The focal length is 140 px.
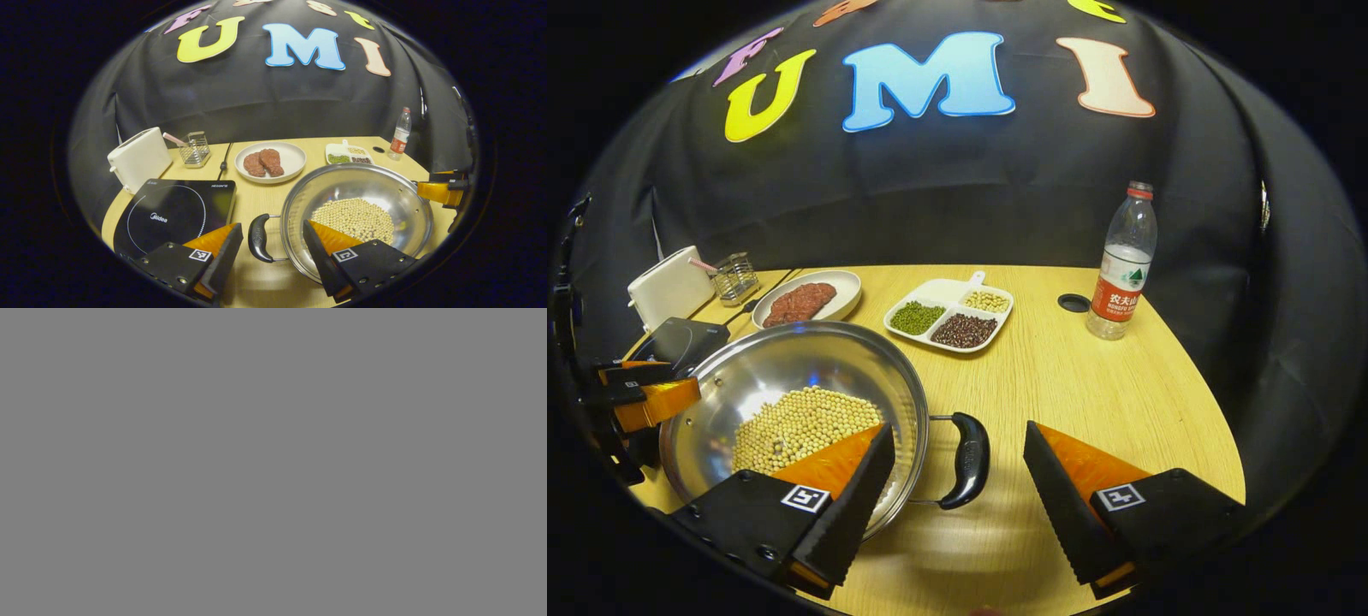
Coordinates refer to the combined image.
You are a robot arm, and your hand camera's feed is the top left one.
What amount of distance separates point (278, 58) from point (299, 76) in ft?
0.430

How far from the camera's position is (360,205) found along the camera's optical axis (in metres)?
0.225

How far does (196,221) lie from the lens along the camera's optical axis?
172 millimetres

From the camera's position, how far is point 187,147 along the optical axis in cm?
42.1

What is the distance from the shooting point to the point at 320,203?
24.0 cm

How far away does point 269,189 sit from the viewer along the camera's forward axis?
1.059 feet

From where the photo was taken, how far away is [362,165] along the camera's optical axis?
24.4 centimetres

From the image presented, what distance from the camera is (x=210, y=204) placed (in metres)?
0.212

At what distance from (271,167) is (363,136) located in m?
0.522

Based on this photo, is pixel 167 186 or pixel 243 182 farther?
pixel 243 182

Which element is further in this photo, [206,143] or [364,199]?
[206,143]

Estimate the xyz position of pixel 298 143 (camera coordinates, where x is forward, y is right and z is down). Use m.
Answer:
(0.546, 0.104, -0.064)

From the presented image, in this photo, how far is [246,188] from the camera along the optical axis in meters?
0.326

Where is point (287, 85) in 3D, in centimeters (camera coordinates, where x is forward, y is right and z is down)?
(49.4, 5.8, -33.4)

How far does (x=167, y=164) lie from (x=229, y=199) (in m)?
0.374

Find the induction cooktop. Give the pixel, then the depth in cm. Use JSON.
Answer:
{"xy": [175, 212], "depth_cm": 18.4}

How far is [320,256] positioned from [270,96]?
0.579 meters
